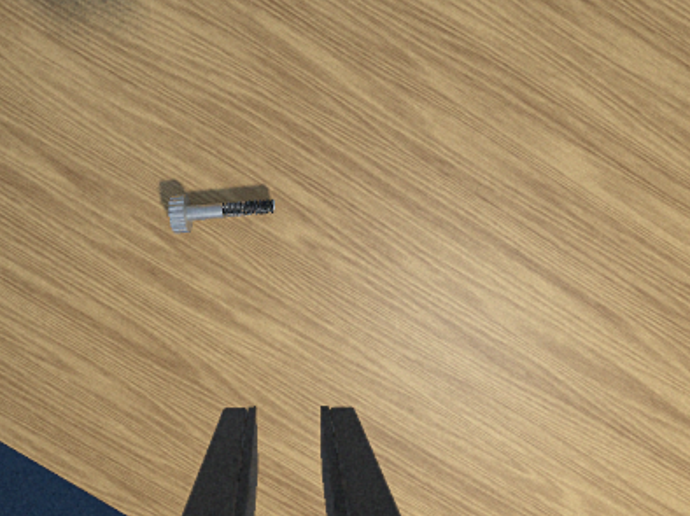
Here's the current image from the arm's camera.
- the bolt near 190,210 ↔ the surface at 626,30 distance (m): 0.28
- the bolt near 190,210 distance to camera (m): 0.29
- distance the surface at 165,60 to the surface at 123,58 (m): 0.03
